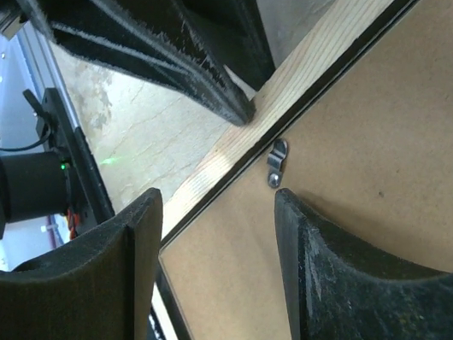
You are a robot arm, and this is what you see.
quick check: the small metal clip left or right of the tool tip
Reply in plain English. -> My answer: right.
Should the hand be moved left or right to match up with the brown board located at (x=432, y=161)? Reply in plain English. -> Right, that's it.
Checking: how far is the brown board located at (x=432, y=161) from my camera right now? Reply in plain English. -> Somewhere near 11.2 cm.
how much further forward from the jaw tips to the small metal clip
Reply in plain English. -> Around 1.7 cm forward.
